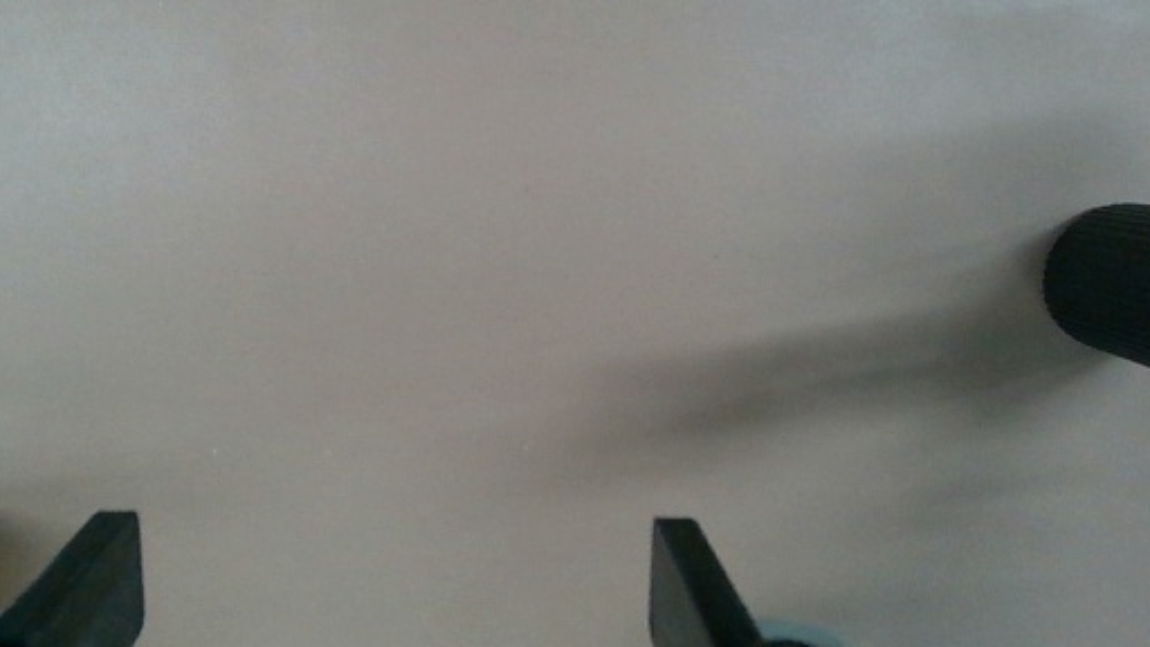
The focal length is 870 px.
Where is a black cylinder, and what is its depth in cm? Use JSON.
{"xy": [1112, 290], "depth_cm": 49.7}
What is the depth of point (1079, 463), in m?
0.57
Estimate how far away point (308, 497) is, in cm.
58.0
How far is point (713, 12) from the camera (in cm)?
54.2
